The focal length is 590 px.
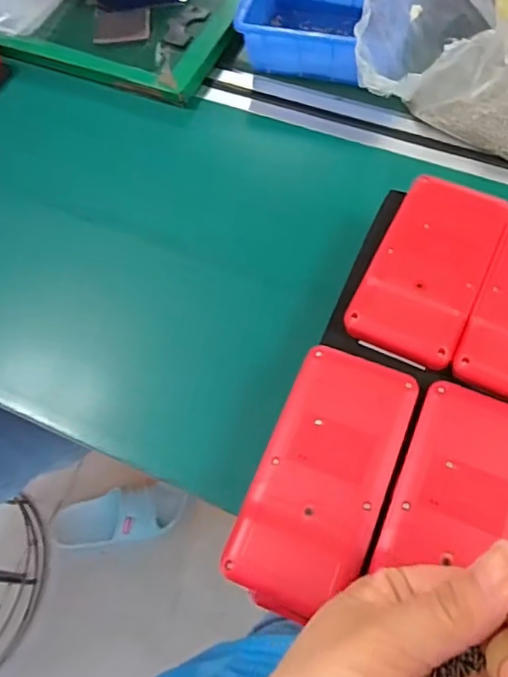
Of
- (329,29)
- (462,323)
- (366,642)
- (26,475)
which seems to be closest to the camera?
(366,642)

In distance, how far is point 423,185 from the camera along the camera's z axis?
0.351m

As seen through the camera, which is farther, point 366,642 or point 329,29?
point 329,29

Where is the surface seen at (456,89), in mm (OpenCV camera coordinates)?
(159, -195, 422)

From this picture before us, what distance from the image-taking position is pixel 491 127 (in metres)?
0.437

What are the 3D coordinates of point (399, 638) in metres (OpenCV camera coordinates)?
(0.049, 0.096, 0.202)

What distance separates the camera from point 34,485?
1.175m

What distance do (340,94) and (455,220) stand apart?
0.735ft

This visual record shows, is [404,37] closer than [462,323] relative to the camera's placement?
No

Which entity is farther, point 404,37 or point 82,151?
point 82,151

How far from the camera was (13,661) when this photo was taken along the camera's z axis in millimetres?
1085

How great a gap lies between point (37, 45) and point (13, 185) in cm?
14.0

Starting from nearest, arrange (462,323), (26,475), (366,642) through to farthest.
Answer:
(366,642) < (462,323) < (26,475)

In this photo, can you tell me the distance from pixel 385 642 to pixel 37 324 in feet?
1.423

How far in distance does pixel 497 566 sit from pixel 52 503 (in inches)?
43.20

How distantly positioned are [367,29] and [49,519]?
103.8 centimetres

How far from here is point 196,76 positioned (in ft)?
1.679

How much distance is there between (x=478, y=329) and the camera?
30.7 centimetres

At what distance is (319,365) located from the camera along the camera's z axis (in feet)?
1.046

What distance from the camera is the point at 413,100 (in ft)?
1.537

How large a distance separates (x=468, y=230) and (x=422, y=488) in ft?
0.502

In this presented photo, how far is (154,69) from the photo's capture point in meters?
0.511

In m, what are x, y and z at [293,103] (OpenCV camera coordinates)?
(0.037, -0.214, 0.503)
